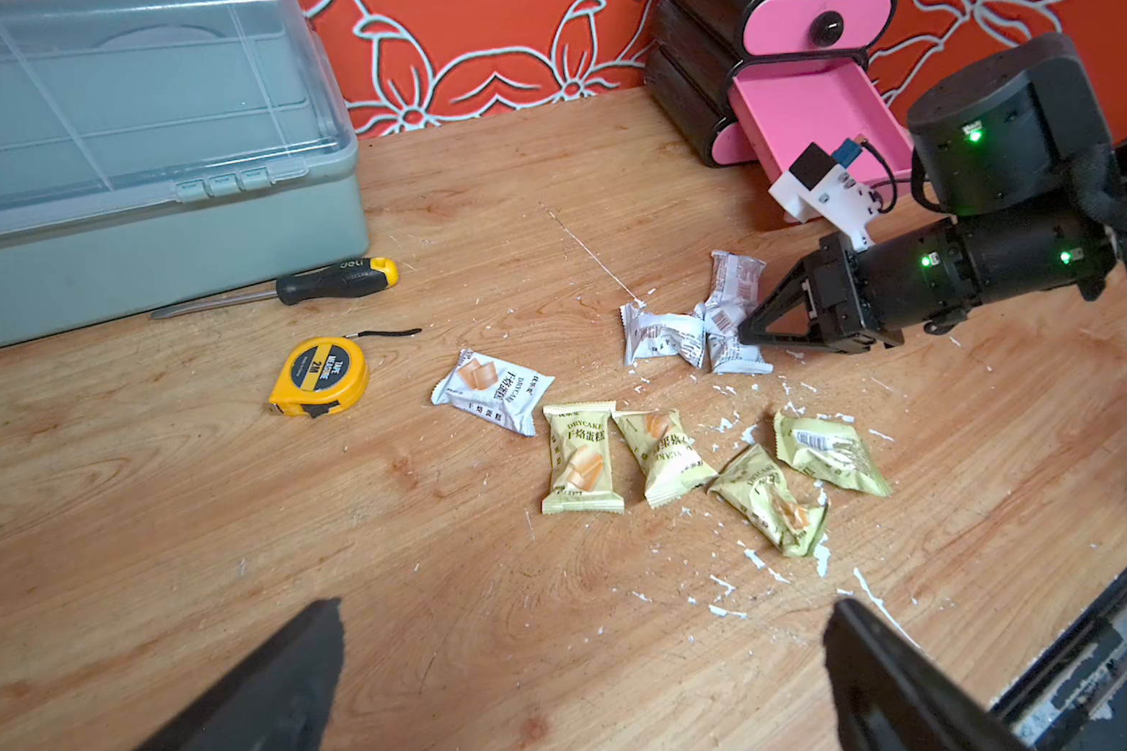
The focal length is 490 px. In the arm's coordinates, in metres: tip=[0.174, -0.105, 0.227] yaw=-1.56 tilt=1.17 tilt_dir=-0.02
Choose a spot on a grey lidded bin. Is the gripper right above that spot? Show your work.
Grey lidded bin: pixel (104, 116)
Where the gripper would land: (546, 722)
Error right in the image ≈ -0.292 m
Error up in the image ≈ 0.277 m
Image right, in the arm's axes = (cos(yaw), sin(yaw)) = (cos(-1.56), sin(-1.56)) = (0.011, -1.000)
Image up, in the arm's axes = (-sin(yaw), cos(yaw)) = (1.000, 0.011)
Move = error right * image right + error up * image up = -0.292 * (0.011, -1.000) + 0.277 * (1.000, 0.011) = (0.274, 0.295) m
Target = tip + move = (0.174, -0.105) + (0.274, 0.295) = (0.448, 0.190) m
Length of the move = sqrt(0.274^2 + 0.295^2) = 0.403 m
Lined up (within 0.02 m)? 0.403 >= 0.02, so no
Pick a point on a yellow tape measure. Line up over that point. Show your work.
Yellow tape measure: pixel (320, 375)
Where the gripper would land: (546, 722)
Error right in the image ≈ -0.174 m
Error up in the image ≈ 0.193 m
Image right, in the arm's axes = (cos(yaw), sin(yaw)) = (cos(-1.56), sin(-1.56)) = (0.011, -1.000)
Image up, in the arm's axes = (-sin(yaw), cos(yaw)) = (1.000, 0.011)
Move = error right * image right + error up * image up = -0.174 * (0.011, -1.000) + 0.193 * (1.000, 0.011) = (0.191, 0.176) m
Target = tip + move = (0.174, -0.105) + (0.191, 0.176) = (0.365, 0.071) m
Length of the move = sqrt(0.191^2 + 0.176^2) = 0.260 m
Already lined up (within 0.02 m)? 0.260 >= 0.02, so no
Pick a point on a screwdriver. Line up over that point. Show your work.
Screwdriver: pixel (336, 279)
Where the gripper would land: (546, 722)
Error right in the image ≈ -0.192 m
Error up in the image ≈ 0.288 m
Image right, in the arm's axes = (cos(yaw), sin(yaw)) = (cos(-1.56), sin(-1.56)) = (0.011, -1.000)
Image up, in the arm's axes = (-sin(yaw), cos(yaw)) = (1.000, 0.011)
Move = error right * image right + error up * image up = -0.192 * (0.011, -1.000) + 0.288 * (1.000, 0.011) = (0.286, 0.195) m
Target = tip + move = (0.174, -0.105) + (0.286, 0.195) = (0.460, 0.090) m
Length of the move = sqrt(0.286^2 + 0.195^2) = 0.346 m
Already lined up (within 0.02 m)? 0.346 >= 0.02, so no
